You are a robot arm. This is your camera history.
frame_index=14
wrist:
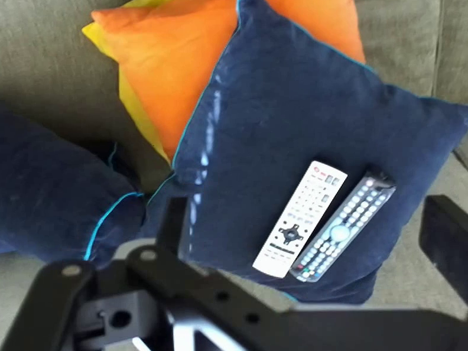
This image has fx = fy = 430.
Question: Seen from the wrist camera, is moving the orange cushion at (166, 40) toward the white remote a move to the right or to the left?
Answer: right

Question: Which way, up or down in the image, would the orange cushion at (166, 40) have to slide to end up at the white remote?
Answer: down

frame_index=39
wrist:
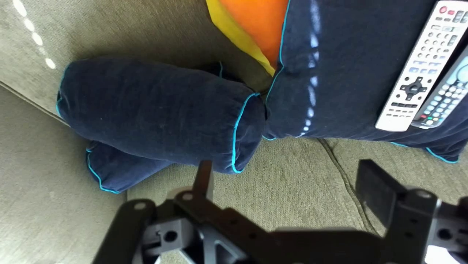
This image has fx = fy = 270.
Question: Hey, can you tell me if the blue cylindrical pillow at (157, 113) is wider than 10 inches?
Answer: no

